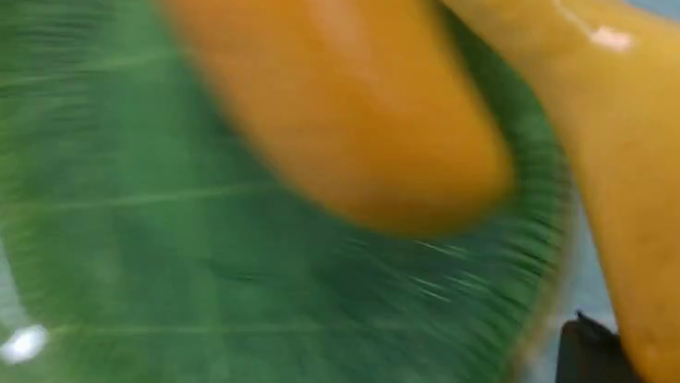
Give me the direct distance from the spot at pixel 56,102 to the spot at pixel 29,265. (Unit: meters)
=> 0.061 meters
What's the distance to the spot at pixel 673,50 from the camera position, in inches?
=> 3.8 inches
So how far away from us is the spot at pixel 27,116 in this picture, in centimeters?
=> 30.7 centimeters
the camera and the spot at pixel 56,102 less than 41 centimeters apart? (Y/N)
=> Y
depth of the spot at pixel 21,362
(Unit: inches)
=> 12.4 inches
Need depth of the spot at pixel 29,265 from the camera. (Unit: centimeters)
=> 31.6 centimeters
